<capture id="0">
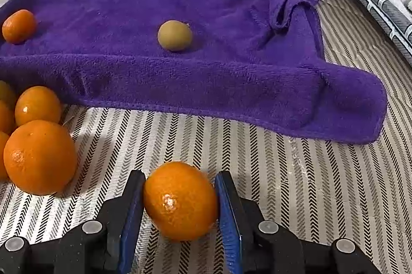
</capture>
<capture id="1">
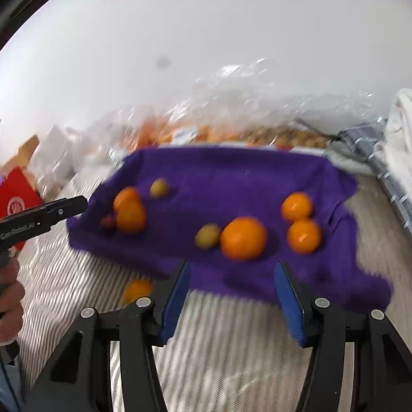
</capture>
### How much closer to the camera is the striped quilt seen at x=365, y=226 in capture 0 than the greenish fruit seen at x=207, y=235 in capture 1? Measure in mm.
97 mm

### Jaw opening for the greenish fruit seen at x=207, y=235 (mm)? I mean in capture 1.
about 29 mm

